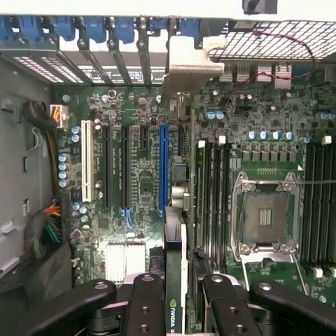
* **camera proximity the motherboard at (271,119) vs the gpu at (176,266):** gpu
* **the cpu socket at (265,216) z-depth (m):** 0.312
* **depth of point (267,153) (m):** 0.301
* **foreground pick, point (269,57) vs point (269,235):** point (269,57)
* **point (227,258)-point (321,26) closer to camera:** point (321,26)
* **farther object (point (0,147) | point (221,112)):** point (221,112)
* **distance between the gpu at (176,266) and the motherboard at (271,119) (m):** 0.231
